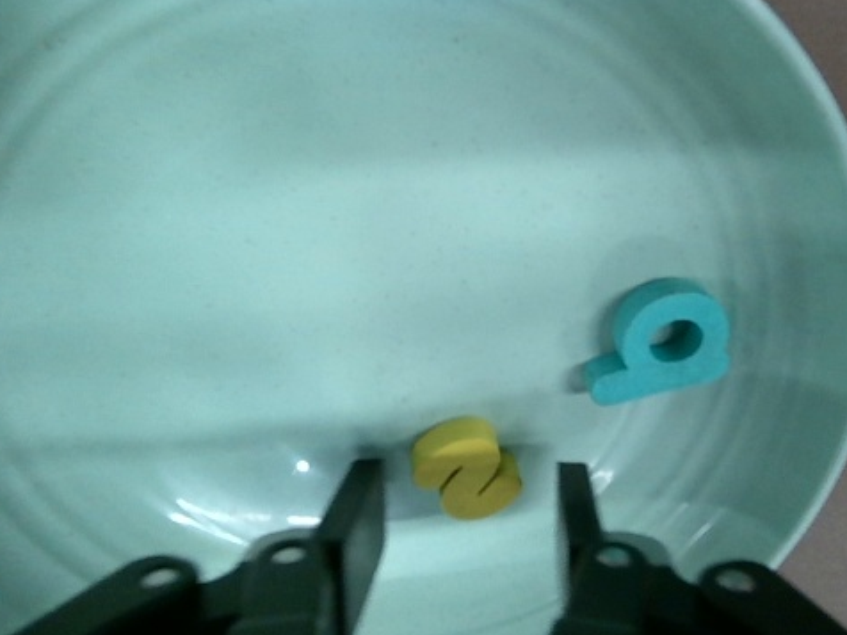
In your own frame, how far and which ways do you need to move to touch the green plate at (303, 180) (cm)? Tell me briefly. Should be 3.0 centimeters left, 7.7 centimeters up and 2.6 centimeters back.
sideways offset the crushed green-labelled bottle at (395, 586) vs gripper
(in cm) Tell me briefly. I don't see the crushed green-labelled bottle anywhere in the frame.
